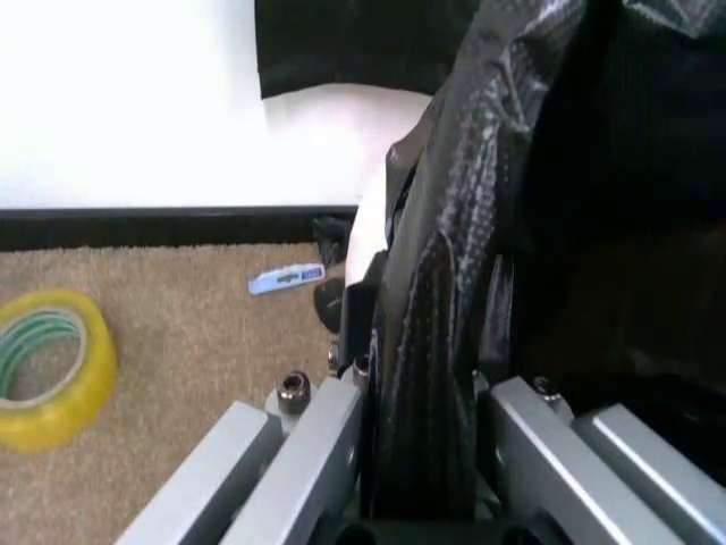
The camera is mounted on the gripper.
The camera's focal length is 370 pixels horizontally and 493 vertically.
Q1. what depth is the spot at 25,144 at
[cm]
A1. Somewhere near 38.0cm.

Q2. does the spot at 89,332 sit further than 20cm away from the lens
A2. yes

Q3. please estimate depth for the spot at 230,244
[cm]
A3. That's 53.2cm.

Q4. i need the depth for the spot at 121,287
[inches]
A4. 18.6in.

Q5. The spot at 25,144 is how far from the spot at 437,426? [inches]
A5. ~19.4in

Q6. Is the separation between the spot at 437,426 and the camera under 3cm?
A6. no

